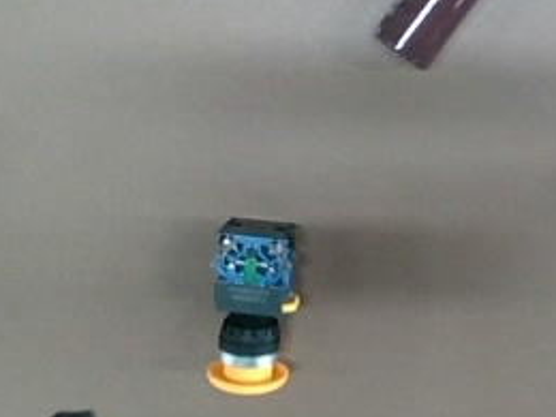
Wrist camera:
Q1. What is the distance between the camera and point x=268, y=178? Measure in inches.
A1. 16.1 in

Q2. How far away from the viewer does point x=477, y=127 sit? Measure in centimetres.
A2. 38.7 cm

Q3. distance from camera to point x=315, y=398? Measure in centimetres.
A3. 43.7 cm

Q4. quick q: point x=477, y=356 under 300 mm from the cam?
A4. no

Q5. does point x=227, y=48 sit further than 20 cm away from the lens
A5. yes

